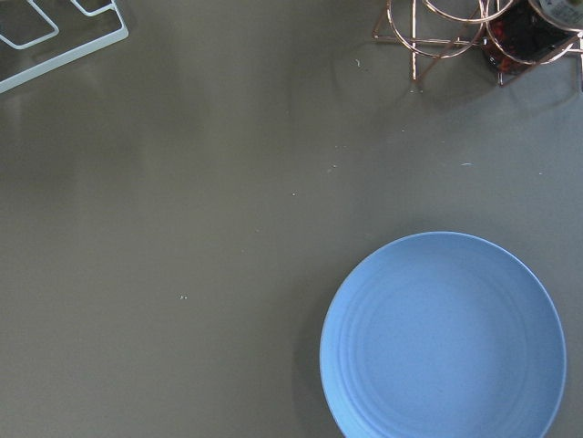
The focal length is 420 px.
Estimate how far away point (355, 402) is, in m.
0.375
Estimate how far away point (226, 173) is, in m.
0.408
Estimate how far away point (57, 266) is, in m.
0.401
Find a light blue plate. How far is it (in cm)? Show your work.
Pixel: (444, 338)
Edge pixels: (322, 334), (563, 334)
Apparent size = 563 - 322 = 241 px
Real size ≈ 22.1 cm
Depth = focal length * real size / apparent size = 420 * 22.1 / 241 = 38.5 cm
